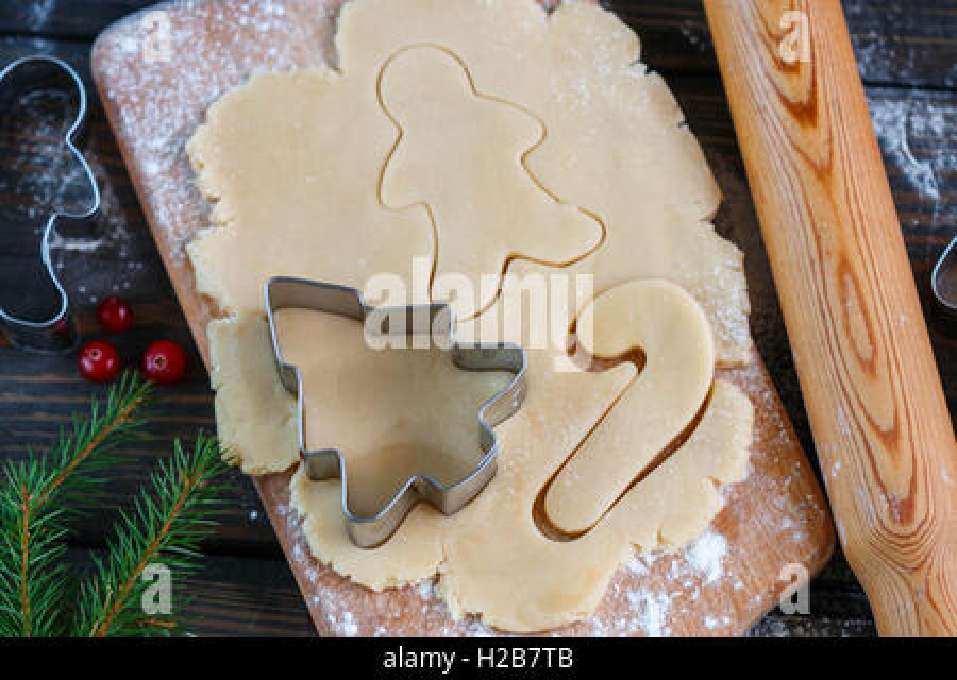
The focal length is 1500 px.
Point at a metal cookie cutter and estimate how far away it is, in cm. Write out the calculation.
Location: (409, 328)
Opposite edges: (317, 281), (466, 502)
Size in the image = √((466 - 317)² + (502 - 281)²) = 267 px
Actual size ≈ 8.5 cm
Distance = focal length × actual size / size in the image = 1500 × 8.5 / 267 = 47.8 cm
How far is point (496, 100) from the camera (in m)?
0.52
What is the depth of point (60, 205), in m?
0.54
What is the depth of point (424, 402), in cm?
48.1
